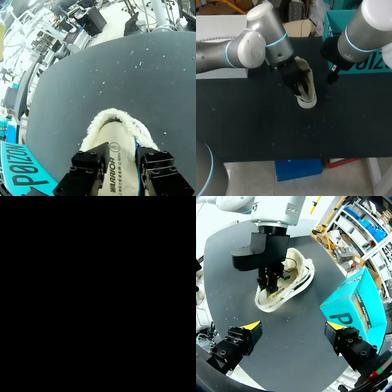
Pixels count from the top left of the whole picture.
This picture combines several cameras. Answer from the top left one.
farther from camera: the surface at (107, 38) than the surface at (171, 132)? yes
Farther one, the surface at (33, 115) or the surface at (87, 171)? surface at (33, 115)
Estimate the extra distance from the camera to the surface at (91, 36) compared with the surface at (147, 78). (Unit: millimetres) 1730
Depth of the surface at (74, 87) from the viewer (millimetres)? 236
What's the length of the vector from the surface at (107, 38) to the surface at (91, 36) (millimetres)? 538
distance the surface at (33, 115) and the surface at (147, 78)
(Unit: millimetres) 393
